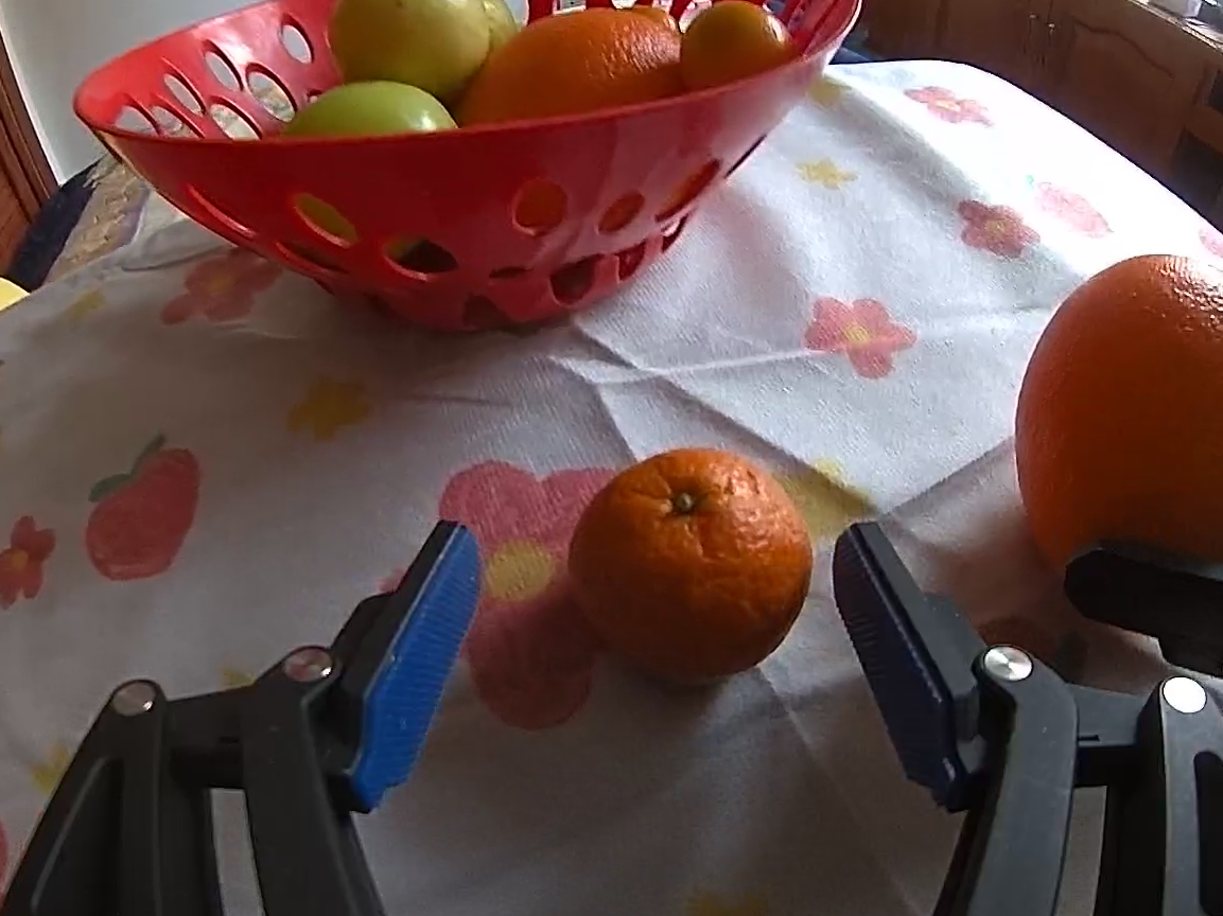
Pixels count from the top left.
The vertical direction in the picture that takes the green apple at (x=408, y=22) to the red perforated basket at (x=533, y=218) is down.
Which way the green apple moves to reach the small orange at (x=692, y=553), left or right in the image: right.
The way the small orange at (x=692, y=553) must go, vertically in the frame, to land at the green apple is up.
